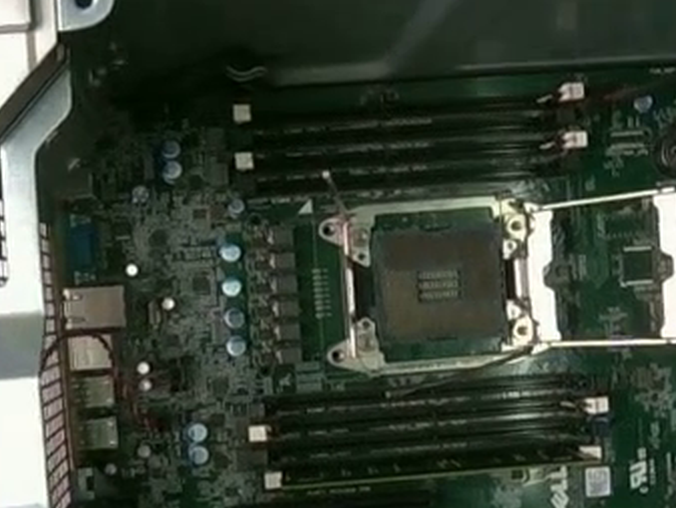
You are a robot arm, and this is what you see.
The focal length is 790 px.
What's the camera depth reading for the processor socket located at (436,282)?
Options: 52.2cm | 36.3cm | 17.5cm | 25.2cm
36.3cm
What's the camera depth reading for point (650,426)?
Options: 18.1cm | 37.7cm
37.7cm
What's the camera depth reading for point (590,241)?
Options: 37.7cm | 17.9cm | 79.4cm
37.7cm
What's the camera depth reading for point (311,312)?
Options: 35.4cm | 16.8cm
35.4cm
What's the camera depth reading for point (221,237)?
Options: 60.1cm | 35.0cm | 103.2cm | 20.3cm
35.0cm
